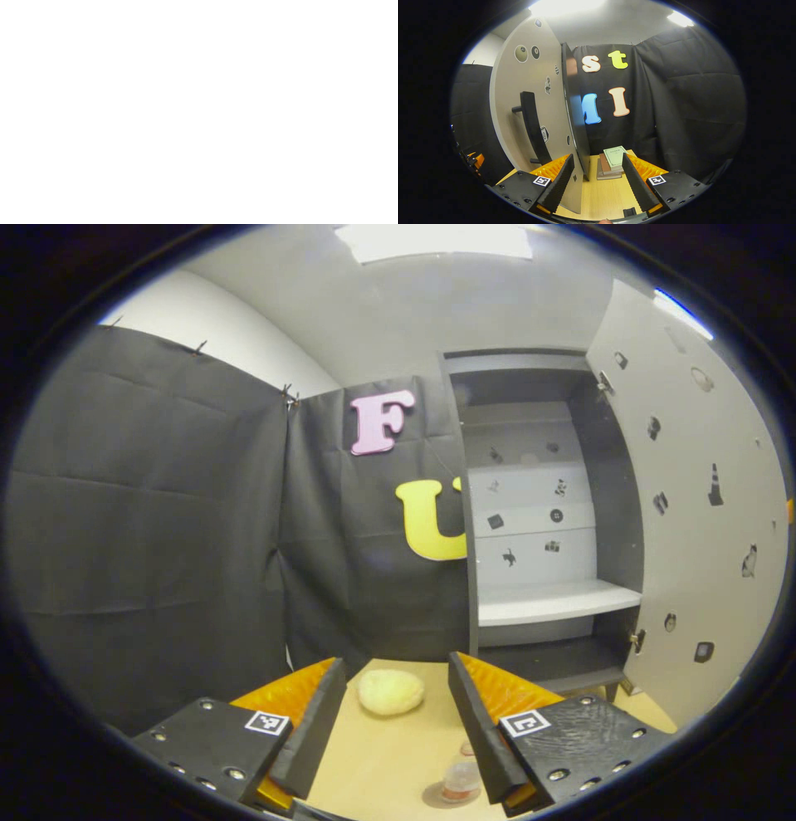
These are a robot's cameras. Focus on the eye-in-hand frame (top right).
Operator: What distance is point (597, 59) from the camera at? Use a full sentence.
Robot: Point (597, 59) is at a depth of 92.1 centimetres.
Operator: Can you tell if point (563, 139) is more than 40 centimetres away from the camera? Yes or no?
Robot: no
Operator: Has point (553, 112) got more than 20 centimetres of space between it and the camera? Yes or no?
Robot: yes
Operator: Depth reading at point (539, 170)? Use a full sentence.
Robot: Point (539, 170) appears at a camera distance of 8.7 centimetres.
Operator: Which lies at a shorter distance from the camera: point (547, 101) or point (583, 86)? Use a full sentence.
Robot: Comparing how far point (547, 101) and point (583, 86) are from the camera, the nearer is point (547, 101).
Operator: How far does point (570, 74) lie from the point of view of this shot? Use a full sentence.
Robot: The photo places point (570, 74) at a depth of 48.0 centimetres.
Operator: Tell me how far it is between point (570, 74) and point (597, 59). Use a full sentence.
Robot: The distance from point (570, 74) to point (597, 59) is 62.7 centimetres.
